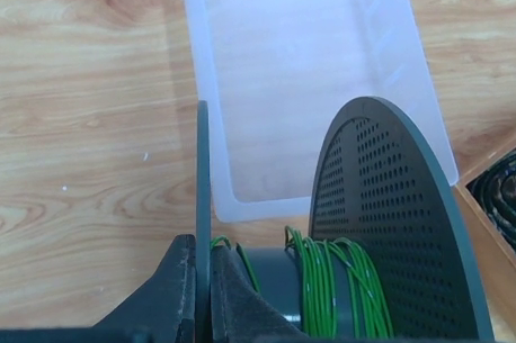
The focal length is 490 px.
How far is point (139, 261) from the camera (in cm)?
35.1
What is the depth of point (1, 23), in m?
0.383
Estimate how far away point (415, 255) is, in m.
0.144
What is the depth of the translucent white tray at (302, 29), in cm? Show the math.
Real size ≈ 17.8 cm
Edges: (196, 72), (419, 40)
Size in pixels = √((419 − 196)² + (72 − 40)²) = 225 px
Depth = focal length × real size / size in pixels = 490 × 17.8 / 225 = 38.8 cm
